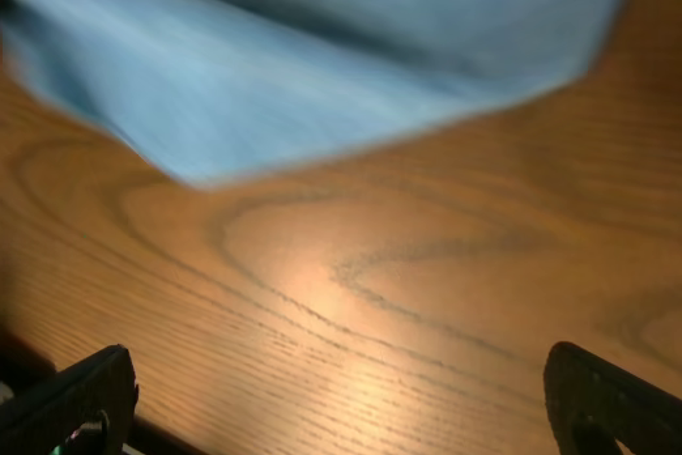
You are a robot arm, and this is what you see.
<question>Still short of the cloth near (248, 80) after the jaws advance 38 centimeters straight ahead?</question>
<answer>no</answer>
<question>By how much, and which way, is the cloth off to the side of the gripper in cm?</question>
<answer>left by 5.2 centimeters</answer>
<question>which way in the cam pic up or down so the jaws face the cloth</question>
<answer>up</answer>
